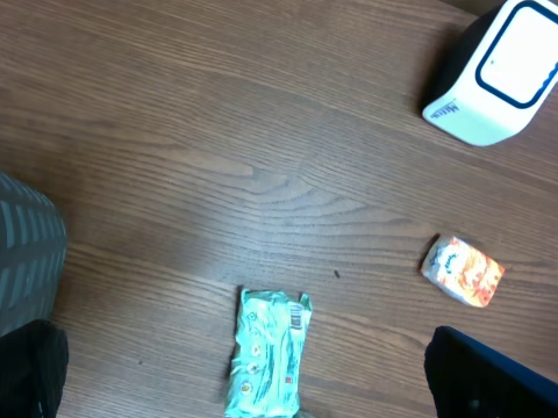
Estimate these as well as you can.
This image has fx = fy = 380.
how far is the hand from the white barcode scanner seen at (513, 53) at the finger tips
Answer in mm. 413 mm
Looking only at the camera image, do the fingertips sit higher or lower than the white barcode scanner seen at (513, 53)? lower
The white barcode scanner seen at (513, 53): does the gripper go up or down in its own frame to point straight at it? up
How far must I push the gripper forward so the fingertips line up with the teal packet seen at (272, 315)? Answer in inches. 8.5 in
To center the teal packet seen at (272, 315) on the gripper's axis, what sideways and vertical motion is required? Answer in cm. right by 3.0 cm, down by 18.4 cm
